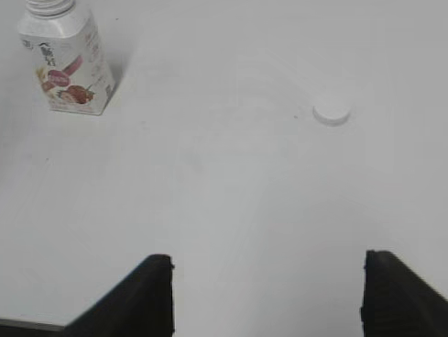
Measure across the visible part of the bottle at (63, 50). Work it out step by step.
Real size ≈ 6.2 cm
Opposite edges: (33, 61), (99, 39)
Apparent size = √((99 - 33)² + (61 - 39)²) = 70 px
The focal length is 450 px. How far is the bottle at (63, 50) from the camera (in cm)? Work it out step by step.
Depth = focal length · real size / apparent size = 450 · 6.2 / 70 = 39.9 cm
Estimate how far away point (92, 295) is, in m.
0.357
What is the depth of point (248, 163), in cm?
43.9
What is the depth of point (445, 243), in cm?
39.6
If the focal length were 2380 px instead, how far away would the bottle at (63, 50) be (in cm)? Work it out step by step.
Depth = focal length · real size / apparent size = 2380 · 6.2 / 70 = 210.8 cm
